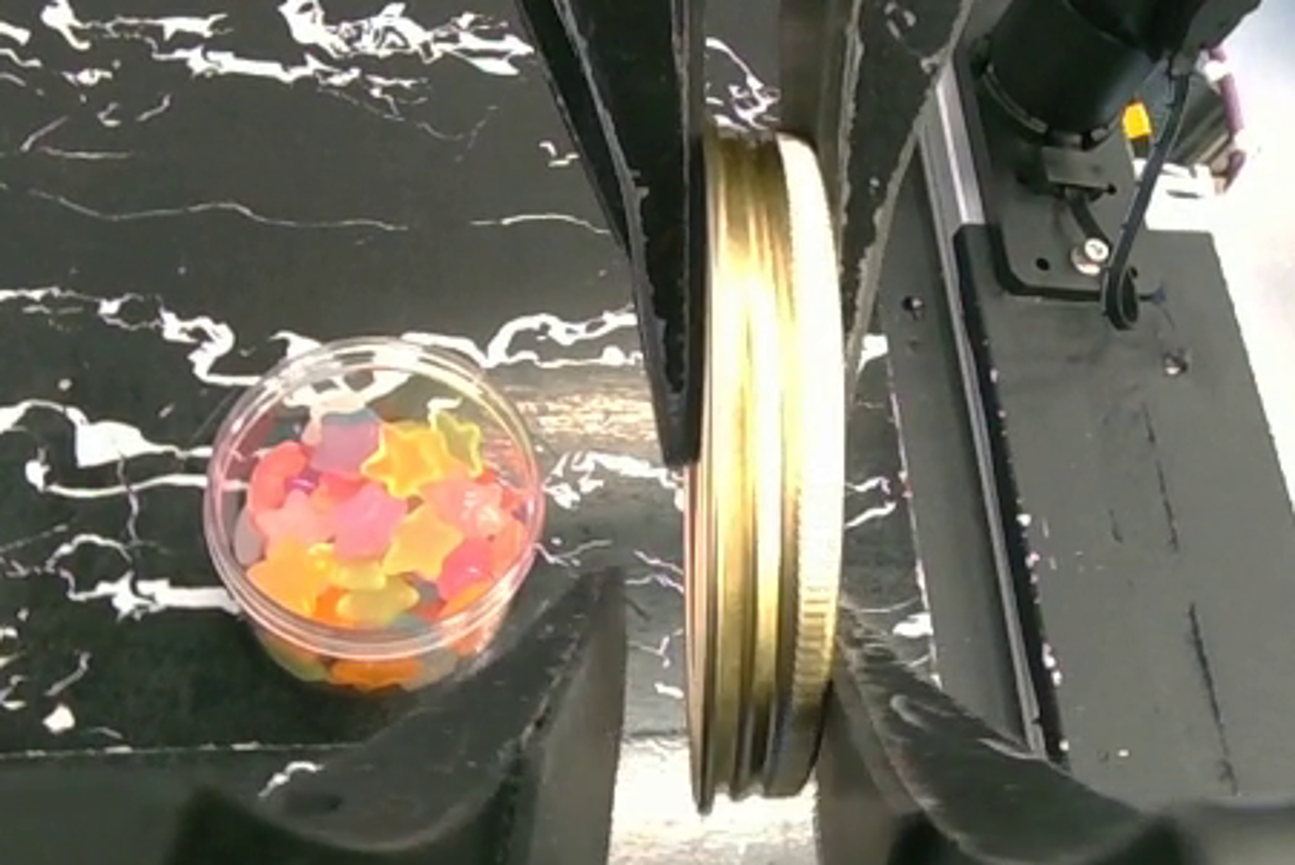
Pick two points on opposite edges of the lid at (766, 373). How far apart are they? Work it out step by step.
Real size ≈ 6.8 cm
Edges: (758, 792), (771, 140)
Size in the image = √((771 − 758)² + (792 − 140)²) = 652 px
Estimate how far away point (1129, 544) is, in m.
0.41
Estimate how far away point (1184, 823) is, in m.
0.04
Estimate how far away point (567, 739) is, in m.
0.10
